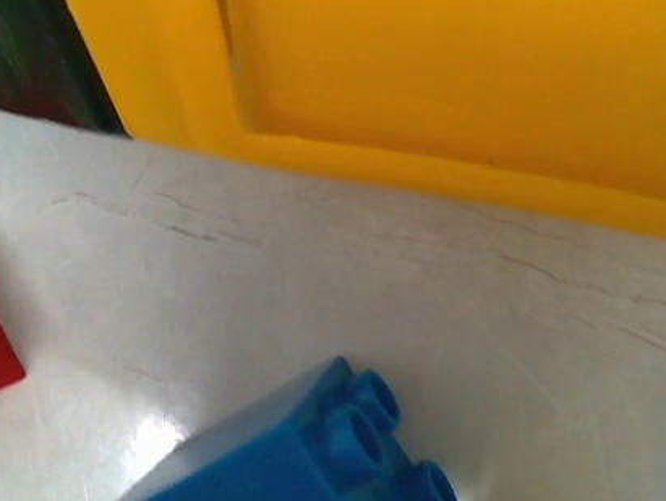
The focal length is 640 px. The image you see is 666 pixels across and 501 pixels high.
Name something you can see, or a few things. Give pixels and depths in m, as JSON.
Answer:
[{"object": "orange-yellow bin", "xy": [477, 54], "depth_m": 0.053}]

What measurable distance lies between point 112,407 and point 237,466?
0.045 metres

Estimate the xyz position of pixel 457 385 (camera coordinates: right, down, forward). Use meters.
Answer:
(0.019, 0.021, 0.099)

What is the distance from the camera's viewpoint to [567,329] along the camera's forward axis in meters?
0.095

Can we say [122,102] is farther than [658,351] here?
No

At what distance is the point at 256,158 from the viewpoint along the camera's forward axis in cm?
6.9

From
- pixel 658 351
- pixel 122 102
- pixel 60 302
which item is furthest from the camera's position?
pixel 60 302

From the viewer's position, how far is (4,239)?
0.375 ft

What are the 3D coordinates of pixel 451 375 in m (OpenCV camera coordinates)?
(0.018, 0.019, 0.099)

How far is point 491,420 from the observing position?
0.324ft

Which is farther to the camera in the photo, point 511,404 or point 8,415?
point 8,415

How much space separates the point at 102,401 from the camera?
0.113 metres

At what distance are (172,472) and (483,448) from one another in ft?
0.157

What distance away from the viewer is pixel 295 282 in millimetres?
103

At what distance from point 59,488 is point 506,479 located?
8.4 centimetres

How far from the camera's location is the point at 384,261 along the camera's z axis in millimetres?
100

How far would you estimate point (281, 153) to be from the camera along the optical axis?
0.220 ft
